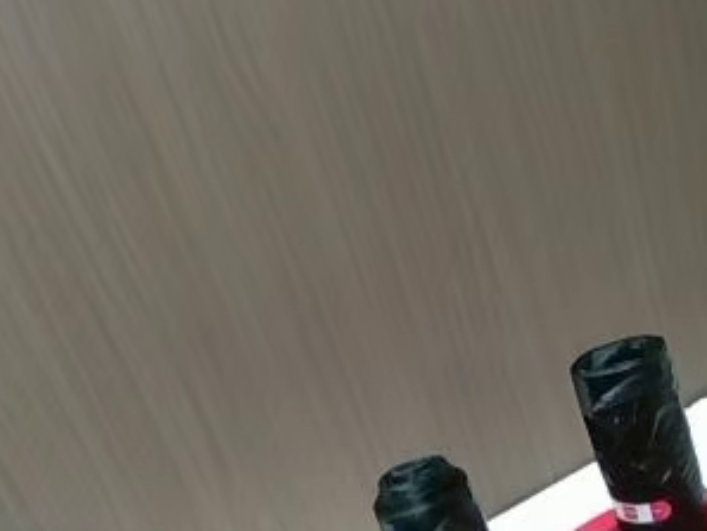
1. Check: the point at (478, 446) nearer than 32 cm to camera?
No
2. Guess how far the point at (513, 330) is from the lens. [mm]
630 mm
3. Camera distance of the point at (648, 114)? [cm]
64.0 cm
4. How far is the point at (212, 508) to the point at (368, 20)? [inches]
12.2 in
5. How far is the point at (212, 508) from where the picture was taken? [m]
0.577 m
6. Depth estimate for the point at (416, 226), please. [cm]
59.6 cm
